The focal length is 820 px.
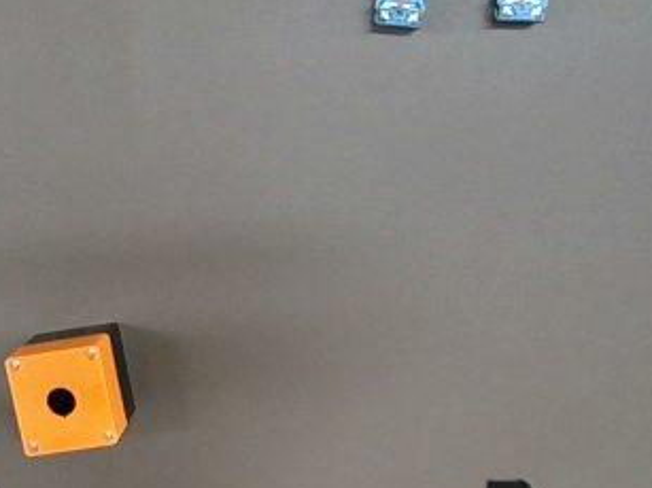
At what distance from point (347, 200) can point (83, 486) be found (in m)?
0.325

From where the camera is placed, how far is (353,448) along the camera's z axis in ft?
2.236

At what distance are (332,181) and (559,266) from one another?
0.191 meters

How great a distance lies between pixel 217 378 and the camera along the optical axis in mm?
671

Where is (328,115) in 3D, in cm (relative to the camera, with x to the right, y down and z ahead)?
(0.1, -10.0, 63.1)

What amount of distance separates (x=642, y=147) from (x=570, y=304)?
134 mm

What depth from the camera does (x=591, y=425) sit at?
678 mm

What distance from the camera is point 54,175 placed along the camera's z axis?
0.640 m

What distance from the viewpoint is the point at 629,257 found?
653 mm

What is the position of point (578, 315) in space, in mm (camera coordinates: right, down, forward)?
(200, 55, 661)

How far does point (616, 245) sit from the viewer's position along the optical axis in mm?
650

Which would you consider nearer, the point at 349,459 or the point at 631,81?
the point at 631,81

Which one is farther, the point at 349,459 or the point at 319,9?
the point at 349,459

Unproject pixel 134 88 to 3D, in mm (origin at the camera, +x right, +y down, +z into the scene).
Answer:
(-148, -121, 627)

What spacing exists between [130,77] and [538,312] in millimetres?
370

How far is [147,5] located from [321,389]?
333 mm

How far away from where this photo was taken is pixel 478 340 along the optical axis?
26.17 inches

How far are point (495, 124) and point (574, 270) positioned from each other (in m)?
0.132

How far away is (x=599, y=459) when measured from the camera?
68.3 centimetres

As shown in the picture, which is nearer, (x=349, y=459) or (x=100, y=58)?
(x=100, y=58)

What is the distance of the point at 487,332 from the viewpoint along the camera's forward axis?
0.664 meters
